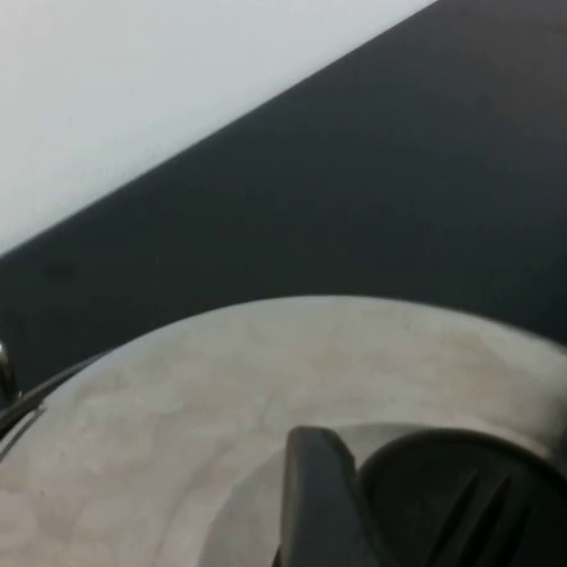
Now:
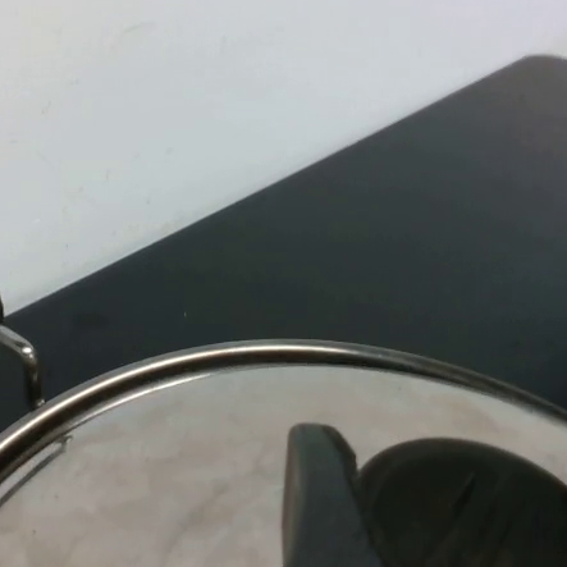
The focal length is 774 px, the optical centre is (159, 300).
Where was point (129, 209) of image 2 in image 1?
[99, 151]
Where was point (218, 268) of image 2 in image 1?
[192, 208]
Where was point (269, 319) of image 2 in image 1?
[245, 261]
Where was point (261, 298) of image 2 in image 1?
[237, 239]
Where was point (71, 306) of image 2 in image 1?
[44, 257]
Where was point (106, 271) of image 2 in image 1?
[79, 217]
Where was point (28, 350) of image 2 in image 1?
out of view
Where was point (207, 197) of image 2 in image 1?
[179, 132]
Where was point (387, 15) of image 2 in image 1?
out of view
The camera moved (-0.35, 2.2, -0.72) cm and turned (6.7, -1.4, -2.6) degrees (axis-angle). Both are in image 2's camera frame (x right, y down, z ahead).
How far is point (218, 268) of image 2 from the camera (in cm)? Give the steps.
Same point in image 1: (192, 208)
Lens distortion: small
Corrected for the turn = (192, 208) rotated by (-6.7, 1.4, 2.6) degrees = (213, 301)
Shift in y = 301 - 268 = 33 px
Pixels from centre = 301 - 300 = 1 px
Depth = (focal length * move down - pixels from centre * move ahead) / shift = (774 * 2.2 - 1 * (-0.72)) / 33 = (1702.8 - (-0.72)) / 33 = 1703.52 / 33 = 51.6 cm
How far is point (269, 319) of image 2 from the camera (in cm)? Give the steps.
Same point in image 1: (245, 261)
Lens distortion: small
Corrected for the turn = (245, 261) rotated by (-6.7, 1.4, 2.6) degrees = (264, 356)
Shift in y = 356 - 319 = 37 px
Pixels from centre = 356 - 300 = 56 px
Depth = (focal length * move down - pixels from centre * move ahead) / shift = (774 * 2.2 - 56 * (-0.72)) / 37 = (1702.8 - (-40.32)) / 37 = 1743.12 / 37 = 47.1 cm
